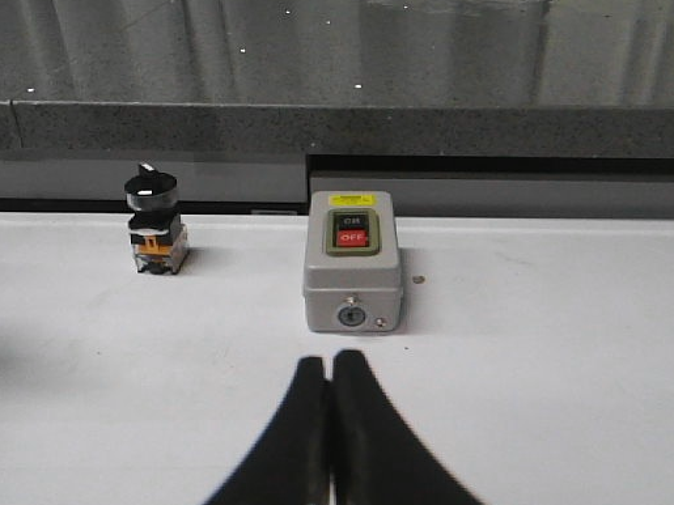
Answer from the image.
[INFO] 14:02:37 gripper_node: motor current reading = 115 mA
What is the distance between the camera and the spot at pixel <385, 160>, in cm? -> approximately 51.4 centimetres
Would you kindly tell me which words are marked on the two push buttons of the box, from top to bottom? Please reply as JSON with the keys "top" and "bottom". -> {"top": "ON", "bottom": "OFF"}
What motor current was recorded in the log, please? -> The recorded motor current was 115 mA.
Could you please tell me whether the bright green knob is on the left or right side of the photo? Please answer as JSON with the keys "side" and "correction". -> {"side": "left", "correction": "The knob is black, not bright green."}
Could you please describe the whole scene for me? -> A grey push-button switch box sits on a white surface, with a smaller switch with a black knob to its left. Behind them is a dark, speckled stone-like slab with a shiny face. The dark, blurry tips of a gripper reach in from the bottom of the view.
